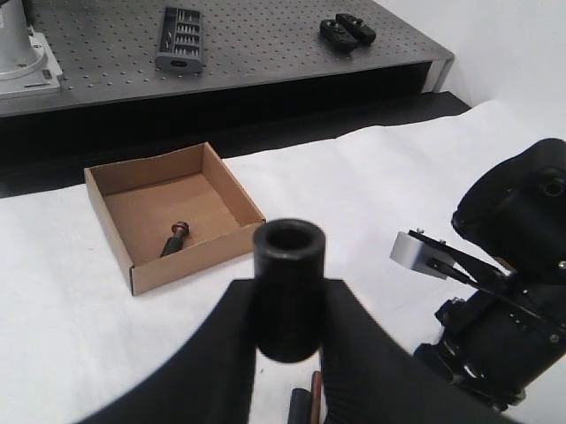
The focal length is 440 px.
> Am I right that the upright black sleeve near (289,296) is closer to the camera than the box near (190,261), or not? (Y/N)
Y.
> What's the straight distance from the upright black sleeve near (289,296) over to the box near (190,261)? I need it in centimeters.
36.0 cm.
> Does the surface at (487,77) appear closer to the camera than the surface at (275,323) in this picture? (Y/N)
N.
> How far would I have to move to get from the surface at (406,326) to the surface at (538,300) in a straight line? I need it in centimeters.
22.3 cm.
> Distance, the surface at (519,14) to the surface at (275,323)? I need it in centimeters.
84.8 cm.
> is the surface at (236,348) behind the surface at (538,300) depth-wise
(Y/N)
N.
